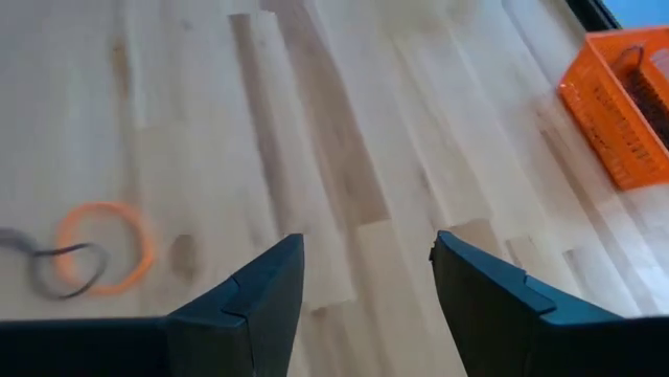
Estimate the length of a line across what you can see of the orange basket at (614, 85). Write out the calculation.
Actual span: about 13.8 cm
Edge pixels: (613, 31), (613, 179)
Span in pixels = 179 - 31 = 148 px
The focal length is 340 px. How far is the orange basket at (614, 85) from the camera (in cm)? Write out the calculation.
Distance = focal length * actual span / span in pixels = 340 * 13.8 / 148 = 31.7 cm
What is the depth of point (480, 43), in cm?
36.3
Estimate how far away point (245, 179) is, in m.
0.260
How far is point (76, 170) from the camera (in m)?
0.241
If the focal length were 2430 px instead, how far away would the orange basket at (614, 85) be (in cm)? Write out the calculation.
Distance = focal length * actual span / span in pixels = 2430 * 13.8 / 148 = 226.6 cm
